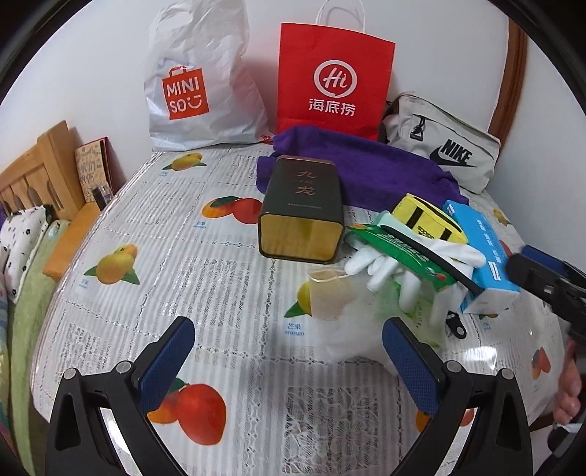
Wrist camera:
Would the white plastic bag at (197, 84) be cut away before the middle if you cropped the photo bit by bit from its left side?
yes
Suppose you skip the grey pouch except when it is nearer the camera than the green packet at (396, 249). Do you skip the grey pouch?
yes
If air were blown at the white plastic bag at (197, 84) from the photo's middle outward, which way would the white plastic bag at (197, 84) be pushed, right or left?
left
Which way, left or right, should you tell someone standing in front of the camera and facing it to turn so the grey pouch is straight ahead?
left
